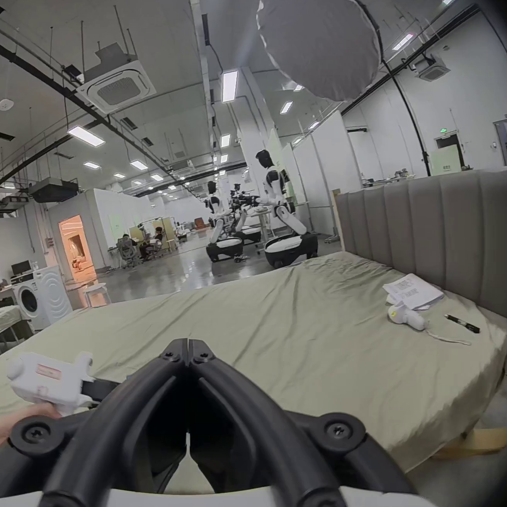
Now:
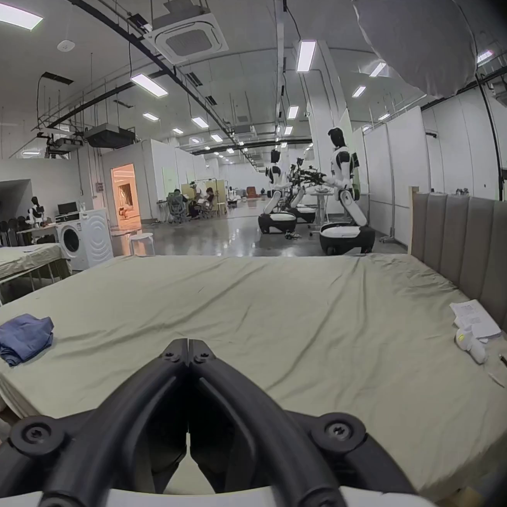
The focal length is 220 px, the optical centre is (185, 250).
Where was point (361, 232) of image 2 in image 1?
[303, 239]
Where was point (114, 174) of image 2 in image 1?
[62, 228]
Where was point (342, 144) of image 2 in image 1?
[270, 164]
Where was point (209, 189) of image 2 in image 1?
[157, 228]
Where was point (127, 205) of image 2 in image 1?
[79, 257]
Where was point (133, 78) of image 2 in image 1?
[71, 131]
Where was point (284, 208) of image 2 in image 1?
[230, 233]
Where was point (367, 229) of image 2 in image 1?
[308, 236]
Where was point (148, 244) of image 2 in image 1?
[104, 294]
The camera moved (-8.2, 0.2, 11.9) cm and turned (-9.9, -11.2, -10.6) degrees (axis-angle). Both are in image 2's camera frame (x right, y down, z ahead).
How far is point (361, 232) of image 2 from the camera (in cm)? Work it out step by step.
Match in image 1: (303, 239)
Lens distortion: too large to triangulate
Estimated depth ≈ 202.7 cm
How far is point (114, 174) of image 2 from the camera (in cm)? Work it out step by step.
Match in image 1: (62, 228)
Lens distortion: too large to triangulate
Estimated depth ≈ 823.5 cm
